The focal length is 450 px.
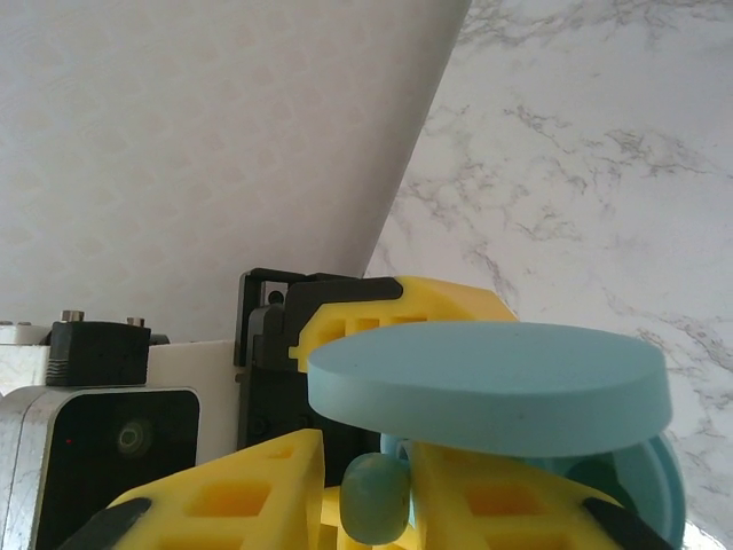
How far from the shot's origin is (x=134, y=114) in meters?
0.521

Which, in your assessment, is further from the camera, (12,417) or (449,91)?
(449,91)

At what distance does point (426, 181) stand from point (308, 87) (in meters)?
0.207

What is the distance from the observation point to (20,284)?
0.536 m

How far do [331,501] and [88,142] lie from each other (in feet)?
1.776

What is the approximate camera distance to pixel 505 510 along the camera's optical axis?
0.234ft

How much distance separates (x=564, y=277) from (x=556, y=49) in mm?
257

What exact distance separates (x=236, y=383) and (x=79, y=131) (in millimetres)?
486

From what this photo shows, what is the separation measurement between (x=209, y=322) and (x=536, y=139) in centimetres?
51.8

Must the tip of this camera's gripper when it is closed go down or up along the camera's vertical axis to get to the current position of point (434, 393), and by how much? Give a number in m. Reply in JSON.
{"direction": "up", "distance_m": 0.020}

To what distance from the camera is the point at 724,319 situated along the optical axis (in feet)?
1.117

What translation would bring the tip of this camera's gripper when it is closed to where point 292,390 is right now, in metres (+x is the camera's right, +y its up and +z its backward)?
(-0.025, -0.001, -0.054)

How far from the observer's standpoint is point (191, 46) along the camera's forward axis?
52.4cm

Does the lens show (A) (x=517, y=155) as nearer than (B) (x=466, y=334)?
No

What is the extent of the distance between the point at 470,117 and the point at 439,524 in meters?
0.593

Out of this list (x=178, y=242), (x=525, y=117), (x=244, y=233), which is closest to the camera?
(x=525, y=117)

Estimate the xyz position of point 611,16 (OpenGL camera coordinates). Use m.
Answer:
(0.245, 0.263, -0.450)

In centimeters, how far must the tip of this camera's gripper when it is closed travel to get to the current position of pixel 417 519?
1.6

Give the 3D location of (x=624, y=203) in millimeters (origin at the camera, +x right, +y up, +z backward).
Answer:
(237, 69, -413)

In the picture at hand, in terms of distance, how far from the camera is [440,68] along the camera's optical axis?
70.9cm

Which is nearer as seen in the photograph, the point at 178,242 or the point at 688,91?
the point at 688,91

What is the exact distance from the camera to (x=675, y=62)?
0.395 meters

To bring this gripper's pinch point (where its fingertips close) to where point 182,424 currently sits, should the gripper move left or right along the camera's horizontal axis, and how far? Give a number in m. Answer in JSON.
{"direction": "left", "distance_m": 0.049}

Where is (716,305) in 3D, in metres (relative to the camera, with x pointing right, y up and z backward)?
(0.270, -0.021, -0.346)

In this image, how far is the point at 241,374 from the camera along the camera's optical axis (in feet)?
0.497

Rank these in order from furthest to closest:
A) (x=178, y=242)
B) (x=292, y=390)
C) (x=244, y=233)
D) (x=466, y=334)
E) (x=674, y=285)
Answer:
1. (x=244, y=233)
2. (x=178, y=242)
3. (x=674, y=285)
4. (x=292, y=390)
5. (x=466, y=334)

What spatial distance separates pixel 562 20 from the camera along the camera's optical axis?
494 mm
